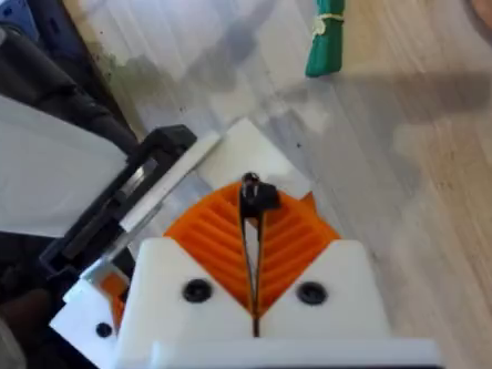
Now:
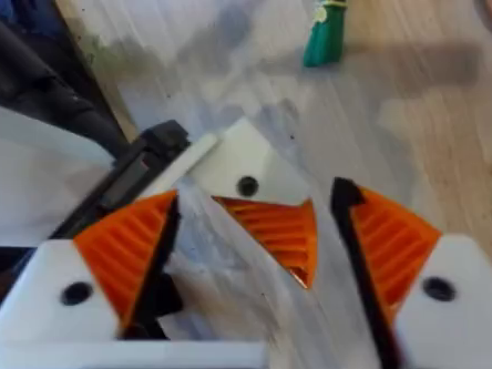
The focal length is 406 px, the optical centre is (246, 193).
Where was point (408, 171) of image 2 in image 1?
[412, 175]
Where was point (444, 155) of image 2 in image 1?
[447, 159]
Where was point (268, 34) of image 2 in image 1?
[272, 49]
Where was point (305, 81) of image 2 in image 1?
[308, 92]
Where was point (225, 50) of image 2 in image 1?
[232, 65]
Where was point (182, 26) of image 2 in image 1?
[192, 44]
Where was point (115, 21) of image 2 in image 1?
[131, 42]
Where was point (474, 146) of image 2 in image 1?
[476, 150]
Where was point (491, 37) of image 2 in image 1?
[486, 44]
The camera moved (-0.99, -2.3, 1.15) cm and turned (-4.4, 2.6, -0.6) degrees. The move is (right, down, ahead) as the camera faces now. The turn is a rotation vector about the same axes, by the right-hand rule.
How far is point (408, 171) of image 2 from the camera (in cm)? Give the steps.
Same point in image 1: (412, 175)
Lens distortion: small
Corrected for the turn = (412, 175) rotated by (4.4, -2.6, 0.6) degrees = (392, 146)
Shift in y = 146 - 171 = -25 px
Pixels from centre = 146 - 193 = -47 px
Depth = (focal length * move down - pixels from centre * move ahead) / shift = (406 * (-2.3) - (-47) * 1.15) / (-25) = (-933.8 - (-54.05)) / (-25) = -879.75 / (-25) = 35.2 cm
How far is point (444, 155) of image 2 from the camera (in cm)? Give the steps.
Same point in image 1: (447, 159)
Lens distortion: small
Corrected for the turn = (447, 159) rotated by (4.4, -2.6, 0.6) degrees = (427, 130)
Shift in y = 130 - 155 = -25 px
Pixels from centre = 130 - 193 = -63 px
Depth = (focal length * move down - pixels from centre * move ahead) / shift = (406 * (-2.3) - (-63) * 1.15) / (-25) = (-933.8 - (-72.45)) / (-25) = -861.35 / (-25) = 34.5 cm
